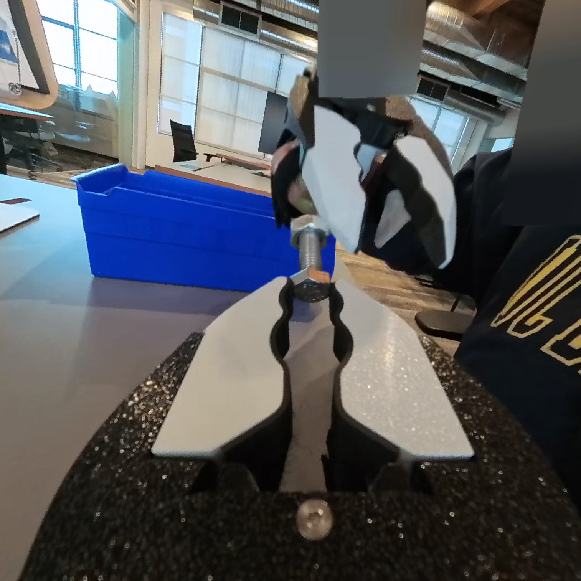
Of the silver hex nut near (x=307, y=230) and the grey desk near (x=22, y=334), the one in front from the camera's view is the silver hex nut.
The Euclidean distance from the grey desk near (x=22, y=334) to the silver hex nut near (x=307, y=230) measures 25 centimetres.
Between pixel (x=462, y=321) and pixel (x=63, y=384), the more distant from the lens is pixel (x=462, y=321).
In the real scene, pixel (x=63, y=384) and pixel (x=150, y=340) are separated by 7 centimetres, point to point.
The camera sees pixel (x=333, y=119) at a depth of 18 centimetres.
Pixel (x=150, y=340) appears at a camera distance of 28 centimetres.
